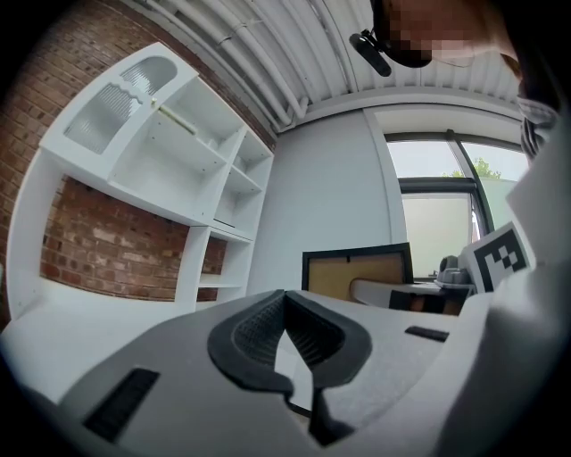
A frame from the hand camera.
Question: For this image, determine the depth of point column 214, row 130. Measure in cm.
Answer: Roughly 70.3 cm from the viewpoint.

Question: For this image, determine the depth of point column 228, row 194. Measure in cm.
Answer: Roughly 87.5 cm from the viewpoint.

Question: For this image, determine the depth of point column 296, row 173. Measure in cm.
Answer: Roughly 120.0 cm from the viewpoint.

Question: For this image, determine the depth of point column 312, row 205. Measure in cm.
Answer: Roughly 101.4 cm from the viewpoint.

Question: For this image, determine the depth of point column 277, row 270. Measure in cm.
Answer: Roughly 99.4 cm from the viewpoint.

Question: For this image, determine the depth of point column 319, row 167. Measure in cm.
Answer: Roughly 109.1 cm from the viewpoint.

